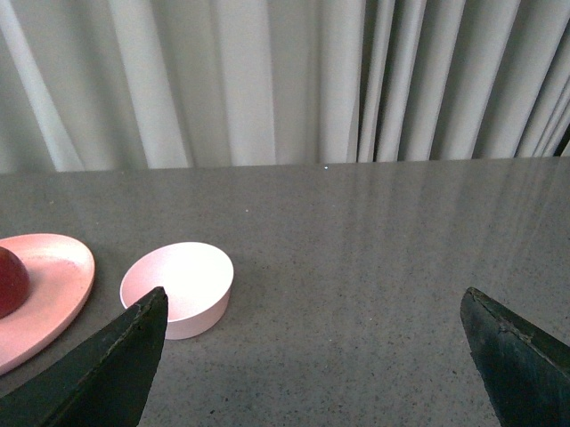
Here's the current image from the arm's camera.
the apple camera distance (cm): 39.6
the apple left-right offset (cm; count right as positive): -31.4
